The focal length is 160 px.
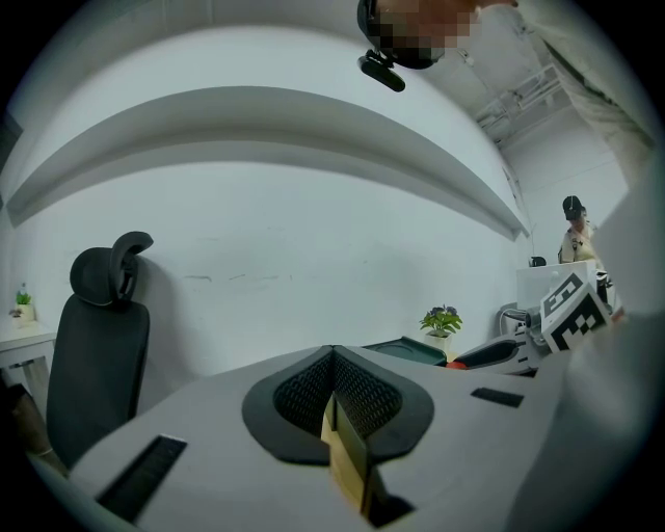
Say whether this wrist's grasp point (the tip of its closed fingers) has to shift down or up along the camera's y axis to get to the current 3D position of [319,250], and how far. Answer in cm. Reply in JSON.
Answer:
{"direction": "up", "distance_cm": 9.7}

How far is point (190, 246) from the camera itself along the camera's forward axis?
0.321 meters

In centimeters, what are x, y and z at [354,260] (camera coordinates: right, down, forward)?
(6.7, -1.9, 46.0)

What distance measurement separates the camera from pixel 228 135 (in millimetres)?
375

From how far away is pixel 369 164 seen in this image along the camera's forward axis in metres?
0.536

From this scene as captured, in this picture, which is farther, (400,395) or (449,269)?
(449,269)

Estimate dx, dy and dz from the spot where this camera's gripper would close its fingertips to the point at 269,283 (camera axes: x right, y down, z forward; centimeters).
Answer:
(-16.5, -1.2, 26.8)

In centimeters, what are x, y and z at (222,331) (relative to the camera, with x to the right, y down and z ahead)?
(-26.8, 16.0, 32.4)

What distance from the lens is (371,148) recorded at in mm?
530

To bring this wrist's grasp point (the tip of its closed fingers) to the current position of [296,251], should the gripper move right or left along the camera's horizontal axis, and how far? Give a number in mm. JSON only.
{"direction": "left", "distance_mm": 102}

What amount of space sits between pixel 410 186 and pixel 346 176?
1.027 feet

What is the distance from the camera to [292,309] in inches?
15.24

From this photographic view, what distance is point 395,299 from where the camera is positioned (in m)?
0.490

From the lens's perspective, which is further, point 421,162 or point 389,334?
point 421,162

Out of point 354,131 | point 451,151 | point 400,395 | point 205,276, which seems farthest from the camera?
point 451,151

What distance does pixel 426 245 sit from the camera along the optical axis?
1.889ft

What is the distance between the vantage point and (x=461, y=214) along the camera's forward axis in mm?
730

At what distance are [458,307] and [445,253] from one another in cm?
26.9

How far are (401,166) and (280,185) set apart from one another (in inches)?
21.17

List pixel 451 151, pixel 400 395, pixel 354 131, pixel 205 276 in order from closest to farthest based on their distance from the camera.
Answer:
pixel 400 395
pixel 205 276
pixel 354 131
pixel 451 151

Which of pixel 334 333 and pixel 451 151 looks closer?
pixel 334 333

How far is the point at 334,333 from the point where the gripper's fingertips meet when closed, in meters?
0.329

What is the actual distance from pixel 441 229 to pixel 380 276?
1.414 feet

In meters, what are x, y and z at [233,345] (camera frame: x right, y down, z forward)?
(-0.245, 0.195, 0.328)

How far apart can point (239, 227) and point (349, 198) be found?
0.340m

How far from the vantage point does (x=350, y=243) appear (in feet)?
1.521

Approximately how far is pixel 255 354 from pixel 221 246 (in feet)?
0.938
